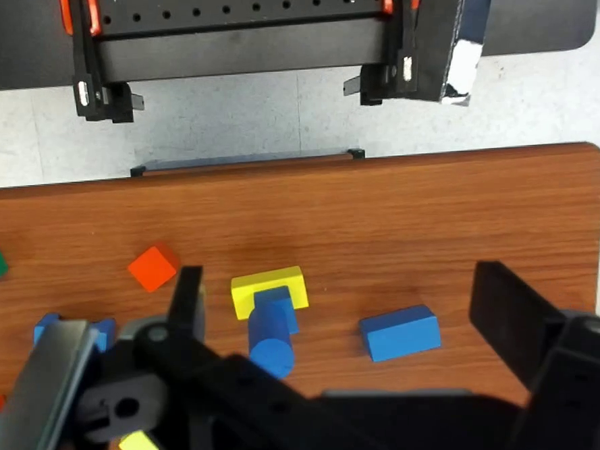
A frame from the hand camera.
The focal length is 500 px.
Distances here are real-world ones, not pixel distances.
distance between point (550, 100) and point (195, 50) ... 1026 millimetres
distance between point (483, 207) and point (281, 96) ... 765 millimetres
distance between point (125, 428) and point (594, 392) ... 95 millimetres
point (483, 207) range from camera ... 439 millimetres
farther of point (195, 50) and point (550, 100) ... point (550, 100)
